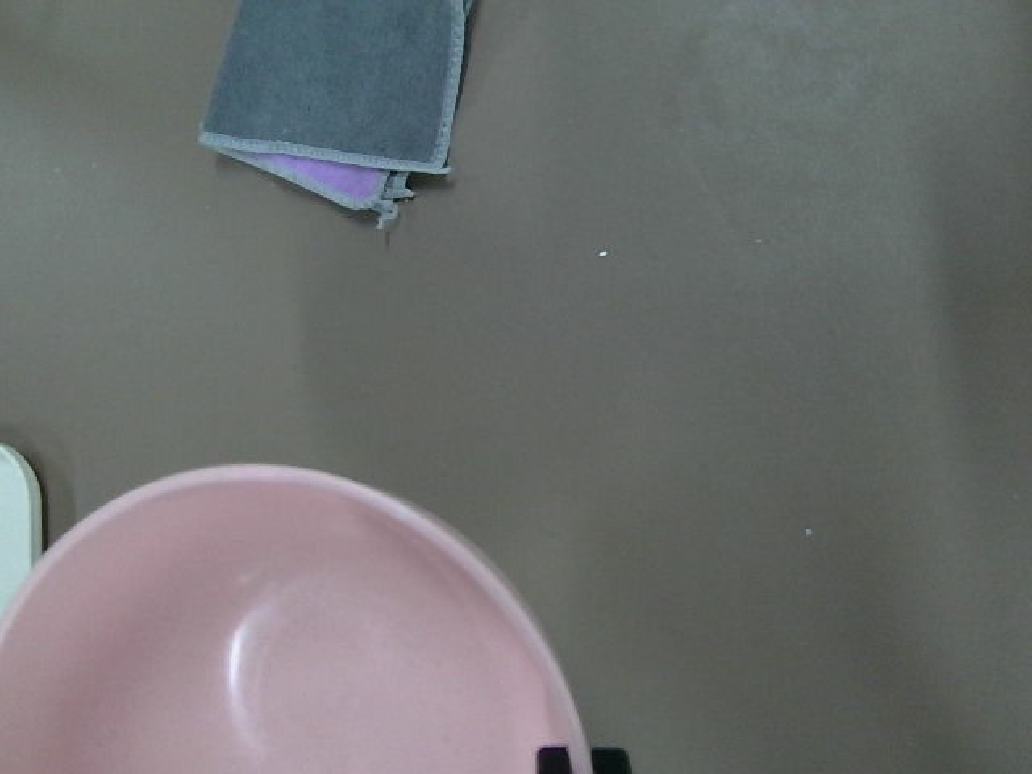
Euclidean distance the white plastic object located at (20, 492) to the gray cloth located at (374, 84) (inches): 11.8
